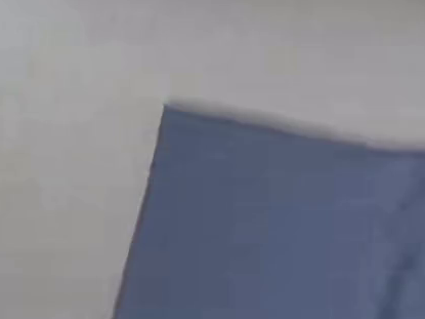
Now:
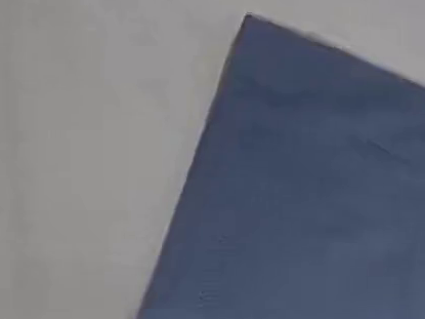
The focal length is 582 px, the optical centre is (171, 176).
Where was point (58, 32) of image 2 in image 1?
[83, 127]
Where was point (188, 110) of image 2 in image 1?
[151, 147]
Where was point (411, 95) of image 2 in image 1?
[257, 128]
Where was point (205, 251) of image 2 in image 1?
[171, 188]
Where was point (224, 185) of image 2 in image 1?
[173, 168]
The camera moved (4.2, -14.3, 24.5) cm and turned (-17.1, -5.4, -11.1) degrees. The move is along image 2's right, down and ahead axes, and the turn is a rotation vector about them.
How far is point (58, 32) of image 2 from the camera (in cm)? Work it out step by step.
In image 1: (83, 127)
Lens distortion: too large to triangulate
Estimated depth ≈ 24.1 cm
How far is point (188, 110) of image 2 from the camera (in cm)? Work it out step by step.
In image 1: (151, 147)
Lens distortion: small
Without the rotation = (151, 147) rotated by (17.1, 5.4, 11.1) degrees = (230, -33)
Parallax in y = -33 - 110 = -143 px
Pixels from centre = -33 - 176 = -209 px
Depth = (focal length × move down - pixels from centre × move ahead) / parallax = (582 × (-14.3) - (-209) × 24.5) / (-143) = (-8322.6 - (-5120.5)) / (-143) = -3202.1 / (-143) = 22.4 cm
